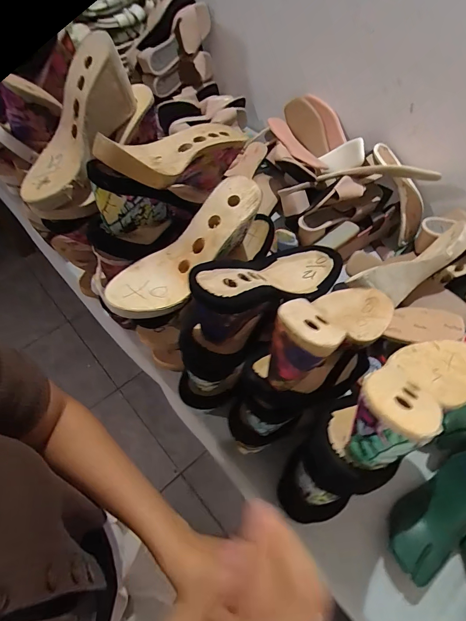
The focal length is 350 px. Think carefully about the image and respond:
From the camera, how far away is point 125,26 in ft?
2.994

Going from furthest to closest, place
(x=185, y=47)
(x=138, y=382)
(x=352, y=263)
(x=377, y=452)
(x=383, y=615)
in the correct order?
(x=138, y=382), (x=185, y=47), (x=352, y=263), (x=383, y=615), (x=377, y=452)

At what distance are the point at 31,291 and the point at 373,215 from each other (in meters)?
1.426

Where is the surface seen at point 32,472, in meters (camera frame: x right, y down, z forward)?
(-0.155, 0.125, 0.272)

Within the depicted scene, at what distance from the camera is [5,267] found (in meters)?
1.574

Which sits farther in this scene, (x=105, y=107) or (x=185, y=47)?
(x=185, y=47)

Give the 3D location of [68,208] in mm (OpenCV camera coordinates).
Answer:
(-234, -146, 502)

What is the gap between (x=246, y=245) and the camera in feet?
1.648

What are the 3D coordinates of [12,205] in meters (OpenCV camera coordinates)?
(-0.528, -0.251, 0.841)

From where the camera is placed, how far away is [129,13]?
90.6cm

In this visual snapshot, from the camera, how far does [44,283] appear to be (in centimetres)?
152.3

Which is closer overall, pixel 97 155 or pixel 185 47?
pixel 97 155

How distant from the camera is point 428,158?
30.13 inches

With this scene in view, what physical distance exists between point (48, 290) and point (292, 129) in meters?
1.169

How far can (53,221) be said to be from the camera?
0.524 meters

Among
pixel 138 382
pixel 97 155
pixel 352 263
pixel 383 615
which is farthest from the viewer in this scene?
pixel 138 382

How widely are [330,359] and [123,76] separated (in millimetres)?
446

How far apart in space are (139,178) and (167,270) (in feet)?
0.376

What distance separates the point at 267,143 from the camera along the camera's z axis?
908 mm

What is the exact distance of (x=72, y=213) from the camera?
512mm

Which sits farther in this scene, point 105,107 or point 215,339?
point 105,107

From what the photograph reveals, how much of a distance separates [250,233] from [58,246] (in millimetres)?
326

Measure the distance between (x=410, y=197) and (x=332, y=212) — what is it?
0.161 metres
